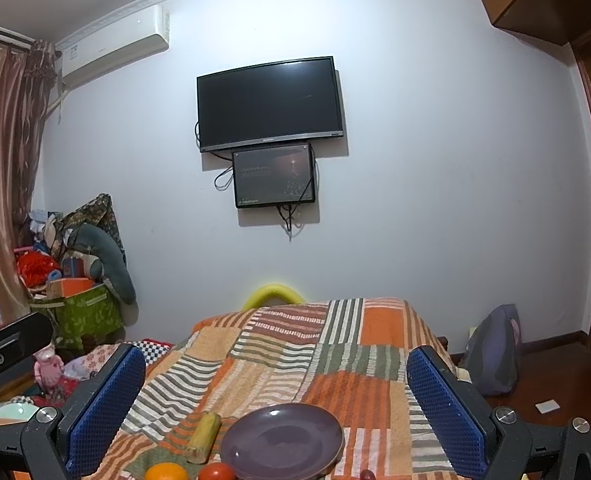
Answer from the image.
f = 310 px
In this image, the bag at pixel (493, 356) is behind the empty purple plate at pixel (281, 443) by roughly 2.6 feet.
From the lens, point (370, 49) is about 4.7 feet away.
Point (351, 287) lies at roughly 5.2 feet from the camera.
